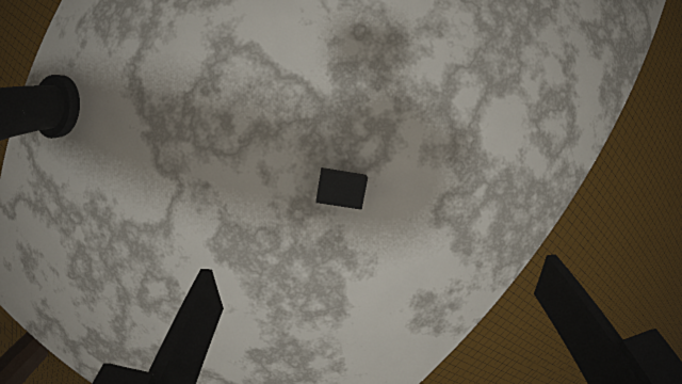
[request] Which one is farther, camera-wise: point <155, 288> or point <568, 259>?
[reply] point <568, 259>
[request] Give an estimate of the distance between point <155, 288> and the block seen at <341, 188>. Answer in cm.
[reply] 31.0
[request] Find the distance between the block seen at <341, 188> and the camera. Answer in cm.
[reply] 38.6
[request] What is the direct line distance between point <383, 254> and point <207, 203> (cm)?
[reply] 23.3
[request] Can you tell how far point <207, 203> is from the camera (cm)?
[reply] 40.4
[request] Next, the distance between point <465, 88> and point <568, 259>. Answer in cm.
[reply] 121.4
